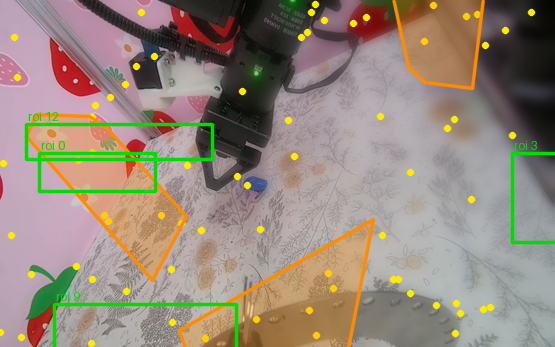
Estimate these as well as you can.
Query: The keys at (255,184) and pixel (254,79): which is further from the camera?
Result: Probably the keys at (255,184).
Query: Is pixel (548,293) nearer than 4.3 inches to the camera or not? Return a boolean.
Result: false
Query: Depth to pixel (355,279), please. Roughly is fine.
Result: Depth: 11 inches.
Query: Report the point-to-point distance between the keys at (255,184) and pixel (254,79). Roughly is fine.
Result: About 8 inches apart.
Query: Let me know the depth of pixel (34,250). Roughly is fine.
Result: About 19 inches.
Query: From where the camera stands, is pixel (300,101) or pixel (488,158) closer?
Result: It looks like pixel (488,158) is nearer.
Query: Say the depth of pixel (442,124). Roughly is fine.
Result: Approximately 14 inches.
